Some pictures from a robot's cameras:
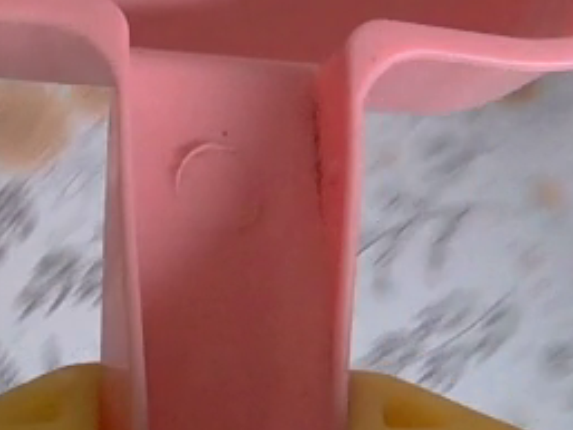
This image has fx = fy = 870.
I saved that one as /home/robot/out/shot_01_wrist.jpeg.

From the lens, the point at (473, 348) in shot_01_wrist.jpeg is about 41.7 cm away.
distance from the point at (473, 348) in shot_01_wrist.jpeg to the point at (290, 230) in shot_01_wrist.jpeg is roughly 34.3 cm
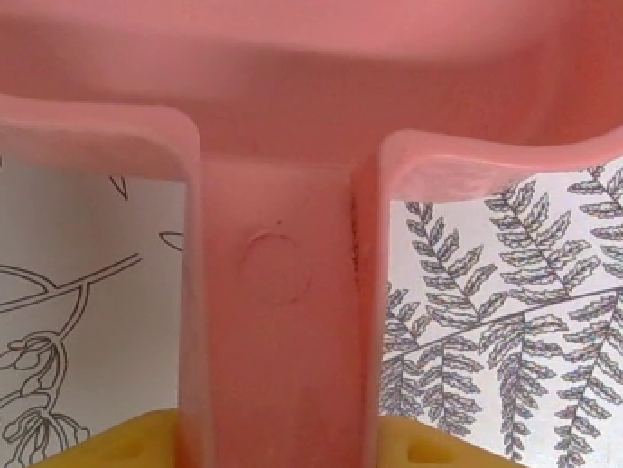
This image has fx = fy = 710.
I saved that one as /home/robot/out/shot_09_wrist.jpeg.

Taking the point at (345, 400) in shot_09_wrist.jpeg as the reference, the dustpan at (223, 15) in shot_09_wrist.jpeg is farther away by 4.1 cm.
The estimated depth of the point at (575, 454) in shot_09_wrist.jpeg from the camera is 15.8 cm.
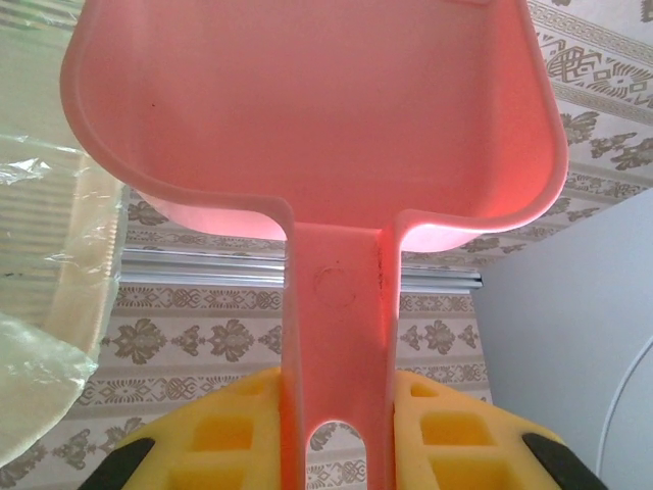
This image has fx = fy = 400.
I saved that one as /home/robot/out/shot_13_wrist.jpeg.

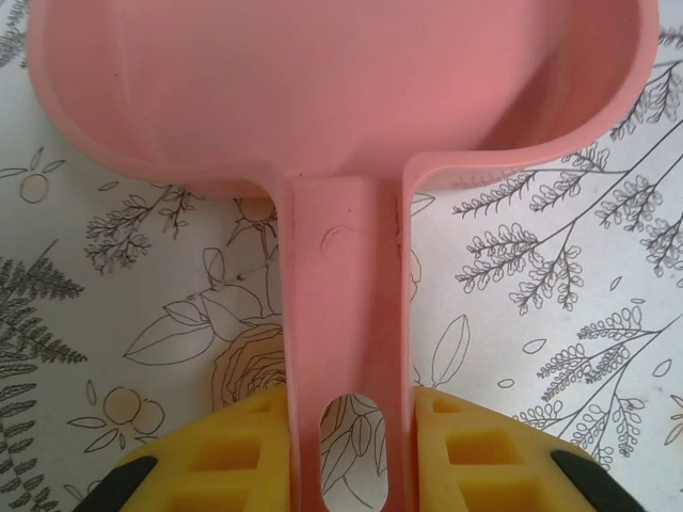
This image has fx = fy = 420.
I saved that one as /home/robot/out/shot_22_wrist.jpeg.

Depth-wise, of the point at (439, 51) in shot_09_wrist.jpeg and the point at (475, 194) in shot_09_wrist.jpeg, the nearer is the point at (475, 194) in shot_09_wrist.jpeg.
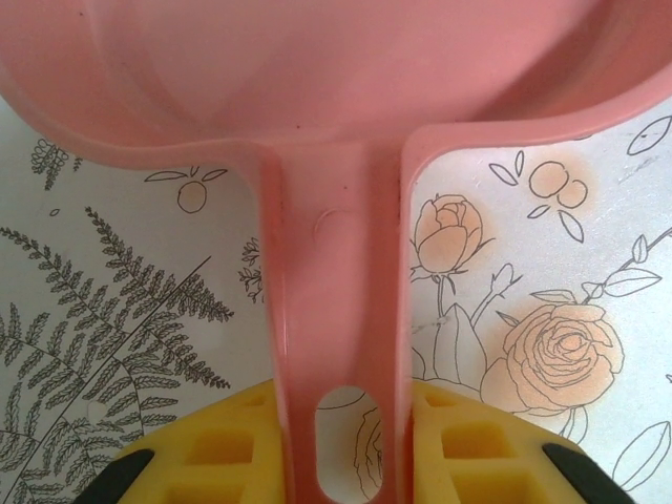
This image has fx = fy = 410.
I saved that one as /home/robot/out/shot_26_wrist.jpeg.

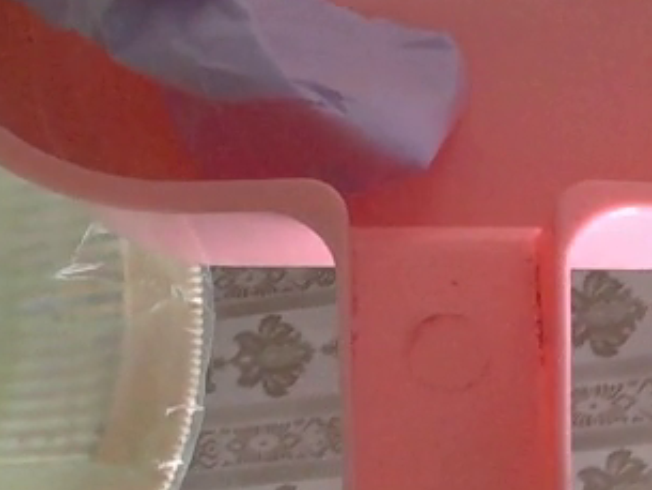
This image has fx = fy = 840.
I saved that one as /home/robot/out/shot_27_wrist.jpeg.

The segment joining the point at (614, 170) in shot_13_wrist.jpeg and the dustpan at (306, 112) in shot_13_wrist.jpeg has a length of 50.9 cm.
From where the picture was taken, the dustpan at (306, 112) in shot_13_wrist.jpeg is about 14.3 cm away.
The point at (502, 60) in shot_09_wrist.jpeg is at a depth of 13.9 cm.
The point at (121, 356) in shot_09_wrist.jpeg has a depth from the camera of 13.6 cm.
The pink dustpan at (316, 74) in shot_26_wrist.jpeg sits 9.6 cm from the camera.
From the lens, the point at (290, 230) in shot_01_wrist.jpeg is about 8.9 cm away.
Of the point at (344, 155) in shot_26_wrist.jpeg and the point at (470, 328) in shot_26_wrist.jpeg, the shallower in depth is the point at (344, 155) in shot_26_wrist.jpeg.
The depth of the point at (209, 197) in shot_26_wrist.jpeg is 10.6 cm.
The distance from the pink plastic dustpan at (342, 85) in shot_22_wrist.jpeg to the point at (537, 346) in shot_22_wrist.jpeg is 9.2 cm.
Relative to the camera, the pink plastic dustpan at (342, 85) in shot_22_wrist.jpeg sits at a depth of 11.8 cm.
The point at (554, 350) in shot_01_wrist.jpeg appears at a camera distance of 43.6 cm.
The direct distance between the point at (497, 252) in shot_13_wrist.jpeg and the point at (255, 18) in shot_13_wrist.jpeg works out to 69.6 cm.
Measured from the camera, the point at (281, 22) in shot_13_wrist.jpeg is 14.9 cm away.
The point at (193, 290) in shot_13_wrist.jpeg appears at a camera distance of 65.5 cm.
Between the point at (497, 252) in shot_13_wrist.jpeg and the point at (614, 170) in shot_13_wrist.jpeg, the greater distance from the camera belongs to the point at (497, 252) in shot_13_wrist.jpeg.
